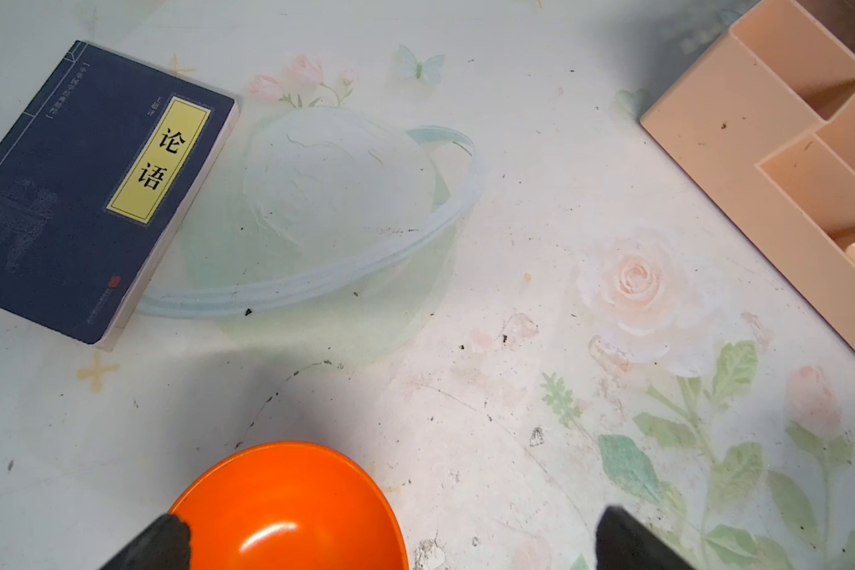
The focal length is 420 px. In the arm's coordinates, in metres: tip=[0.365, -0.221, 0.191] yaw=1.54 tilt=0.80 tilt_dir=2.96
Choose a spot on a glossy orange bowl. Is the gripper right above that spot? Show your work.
Glossy orange bowl: pixel (297, 539)
Going straight down, the gripper lands at: (357, 464)
Error right in the picture ≈ -0.029 m
Error up in the picture ≈ -0.039 m
Picture right, in the arm's axes = (cos(yaw), sin(yaw)) = (cos(1.54), sin(1.54)) = (0.031, 1.000)
Picture up, in the arm's axes = (-sin(yaw), cos(yaw)) = (-1.000, 0.031)
Move = error right × picture right + error up × picture up = -0.029 × (0.031, 1.000) + (-0.039) × (-1.000, 0.031) = (0.038, -0.030) m
Goal = tip + move = (0.365, -0.221) + (0.038, -0.030) = (0.403, -0.251) m
Distance to move = √(0.038² + (-0.030)²) = 0.048 m
Lined up (within 0.02 m)? 0.048 ≥ 0.02, so no
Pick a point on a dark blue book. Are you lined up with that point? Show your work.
Dark blue book: pixel (50, 242)
Going straight down, the gripper lands at: (357, 464)
Error right in the picture ≈ -0.193 m
Error up in the picture ≈ 0.121 m
Picture right, in the arm's axes = (cos(yaw), sin(yaw)) = (cos(1.54), sin(1.54)) = (0.031, 1.000)
Picture up, in the arm's axes = (-sin(yaw), cos(yaw)) = (-1.000, 0.031)
Move = error right × picture right + error up × picture up = -0.193 × (0.031, 1.000) + 0.121 × (-1.000, 0.031) = (-0.127, -0.189) m
Goal = tip + move = (0.365, -0.221) + (-0.127, -0.189) = (0.238, -0.410) m
Distance to move = √((-0.127)² + (-0.189)²) = 0.228 m
Lined up (within 0.02 m)? 0.228 ≥ 0.02, so no
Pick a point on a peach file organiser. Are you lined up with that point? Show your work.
Peach file organiser: pixel (831, 121)
Going straight down, the gripper lands at: (357, 464)
Error right in the picture ≈ 0.291 m
Error up in the picture ≈ 0.184 m
Picture right, in the arm's axes = (cos(yaw), sin(yaw)) = (cos(1.54), sin(1.54)) = (0.031, 1.000)
Picture up, in the arm's axes = (-sin(yaw), cos(yaw)) = (-1.000, 0.031)
Move = error right × picture right + error up × picture up = 0.291 × (0.031, 1.000) + 0.184 × (-1.000, 0.031) = (-0.175, 0.297) m
Goal = tip + move = (0.365, -0.221) + (-0.175, 0.297) = (0.190, 0.076) m
Distance to move = √((-0.175)² + 0.297²) = 0.345 m
Lined up (within 0.02 m)? 0.345 ≥ 0.02, so no
